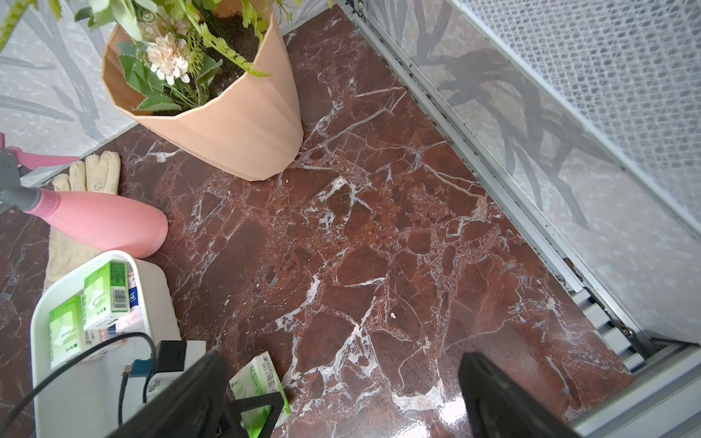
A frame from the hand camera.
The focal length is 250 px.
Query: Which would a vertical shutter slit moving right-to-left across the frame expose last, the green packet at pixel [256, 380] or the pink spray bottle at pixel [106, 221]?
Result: The pink spray bottle
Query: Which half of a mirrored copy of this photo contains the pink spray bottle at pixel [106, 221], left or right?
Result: Right
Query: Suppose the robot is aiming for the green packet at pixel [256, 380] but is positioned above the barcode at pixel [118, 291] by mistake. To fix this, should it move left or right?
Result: Right
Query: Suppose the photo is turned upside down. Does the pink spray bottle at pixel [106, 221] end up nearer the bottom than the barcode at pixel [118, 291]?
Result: Yes
